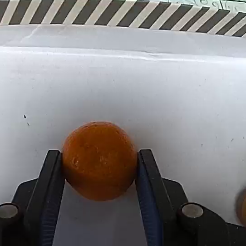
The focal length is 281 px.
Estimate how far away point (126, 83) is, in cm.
15.7
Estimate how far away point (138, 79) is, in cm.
15.9
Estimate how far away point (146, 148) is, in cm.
13.7
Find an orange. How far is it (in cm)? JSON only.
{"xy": [99, 161], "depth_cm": 10.5}
